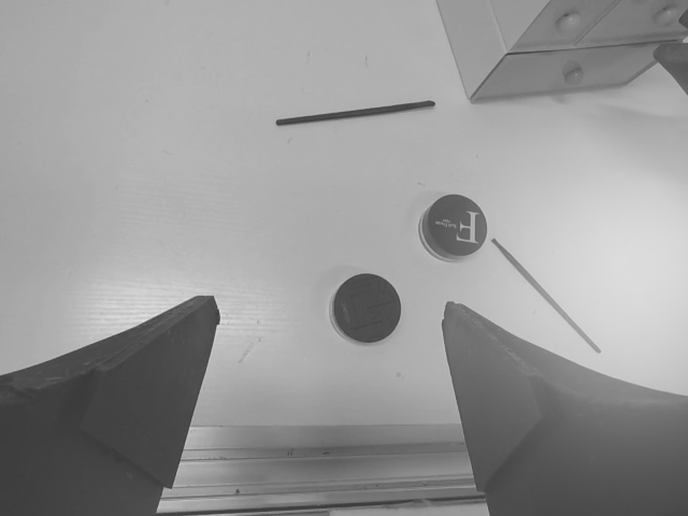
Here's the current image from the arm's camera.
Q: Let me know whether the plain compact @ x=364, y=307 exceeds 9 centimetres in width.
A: no
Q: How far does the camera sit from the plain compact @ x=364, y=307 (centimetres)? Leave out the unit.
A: 37.6
